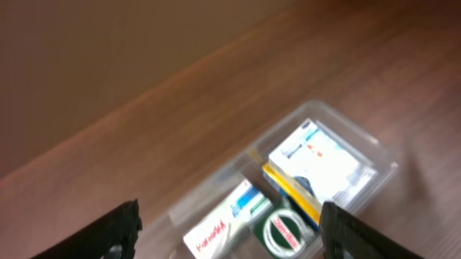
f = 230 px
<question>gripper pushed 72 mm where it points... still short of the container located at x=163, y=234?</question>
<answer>Yes</answer>
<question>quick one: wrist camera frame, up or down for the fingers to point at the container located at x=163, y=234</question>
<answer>down</answer>
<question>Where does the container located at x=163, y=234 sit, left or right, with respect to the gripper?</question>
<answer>left</answer>
